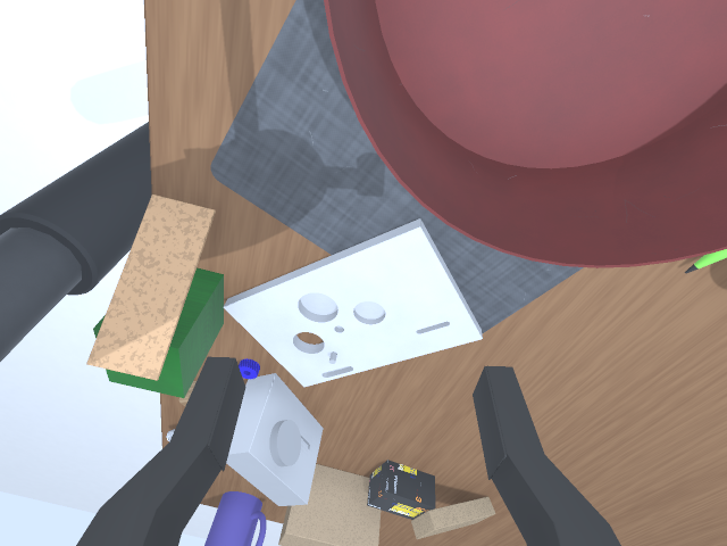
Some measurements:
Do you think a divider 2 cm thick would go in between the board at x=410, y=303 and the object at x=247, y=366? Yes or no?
Yes

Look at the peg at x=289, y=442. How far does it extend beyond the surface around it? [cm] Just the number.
1

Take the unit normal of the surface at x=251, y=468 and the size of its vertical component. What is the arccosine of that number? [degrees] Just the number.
0

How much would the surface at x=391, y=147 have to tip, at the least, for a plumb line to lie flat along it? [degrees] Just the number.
1

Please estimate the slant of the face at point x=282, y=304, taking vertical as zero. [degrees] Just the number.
90

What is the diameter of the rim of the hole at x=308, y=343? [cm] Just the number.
3

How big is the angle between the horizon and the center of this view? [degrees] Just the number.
51

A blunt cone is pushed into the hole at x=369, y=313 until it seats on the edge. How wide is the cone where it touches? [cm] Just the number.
3

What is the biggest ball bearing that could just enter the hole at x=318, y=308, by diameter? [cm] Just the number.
4

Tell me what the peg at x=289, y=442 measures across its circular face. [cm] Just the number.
5

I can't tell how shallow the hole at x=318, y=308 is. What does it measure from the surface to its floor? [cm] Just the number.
1

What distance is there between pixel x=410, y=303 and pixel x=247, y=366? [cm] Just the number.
20

